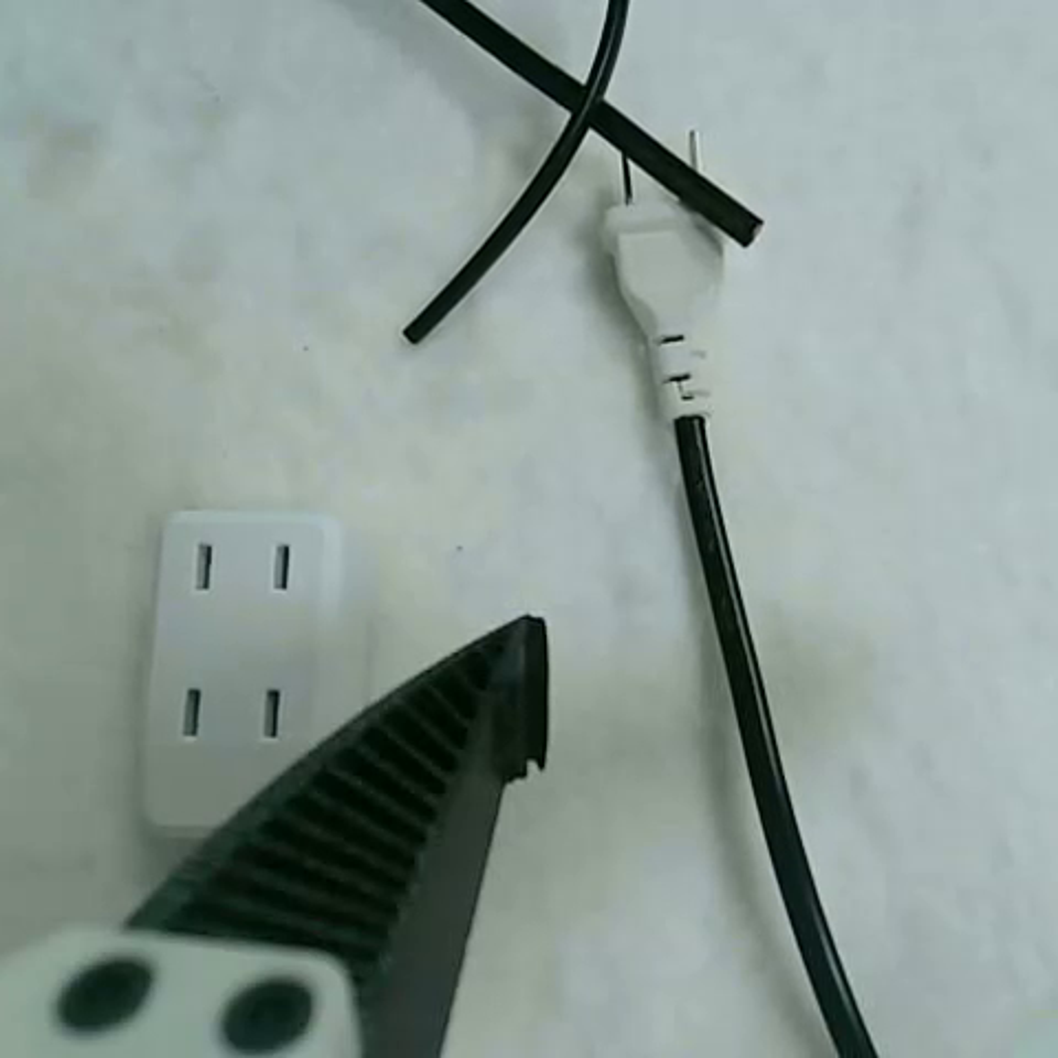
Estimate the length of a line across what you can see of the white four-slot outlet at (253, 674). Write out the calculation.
Real span: about 3.3 cm
Endpoints: (144, 674), (366, 674)
Apparent span = 366 - 144 = 222 px
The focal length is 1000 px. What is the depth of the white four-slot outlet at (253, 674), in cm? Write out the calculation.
Depth = focal length * real span / apparent span = 1000 * 3.3 / 222 = 14.9 cm
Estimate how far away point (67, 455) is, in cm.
18.2
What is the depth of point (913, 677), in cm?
16.6
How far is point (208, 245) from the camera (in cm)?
19.0
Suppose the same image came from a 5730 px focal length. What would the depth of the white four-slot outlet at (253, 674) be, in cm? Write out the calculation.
Depth = focal length * real span / apparent span = 5730 * 3.3 / 222 = 85.2 cm
